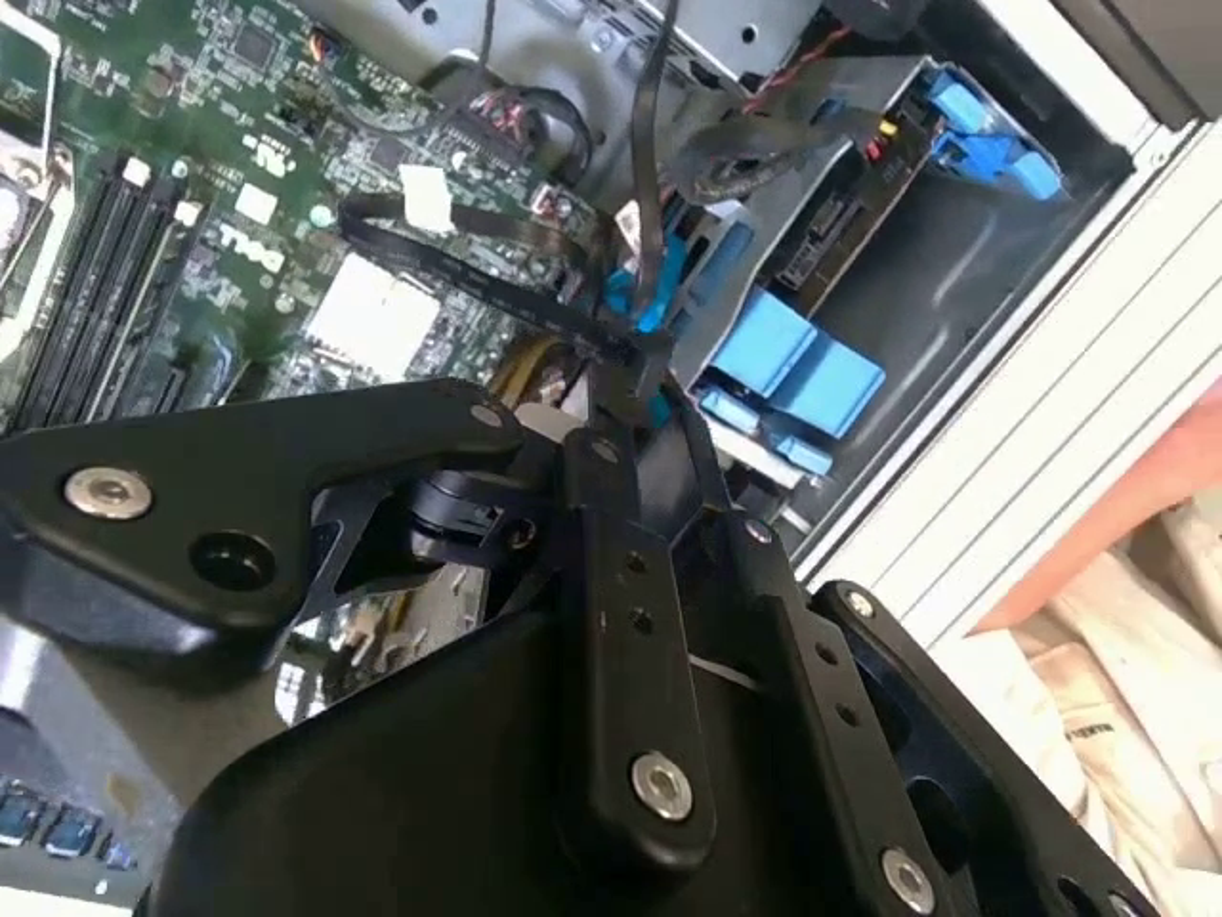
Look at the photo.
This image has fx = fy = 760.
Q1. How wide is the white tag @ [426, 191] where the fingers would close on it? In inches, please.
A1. 0.5 in

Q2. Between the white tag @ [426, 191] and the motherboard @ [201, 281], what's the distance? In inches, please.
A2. 6.1 in

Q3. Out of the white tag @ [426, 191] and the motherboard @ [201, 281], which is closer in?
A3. the white tag

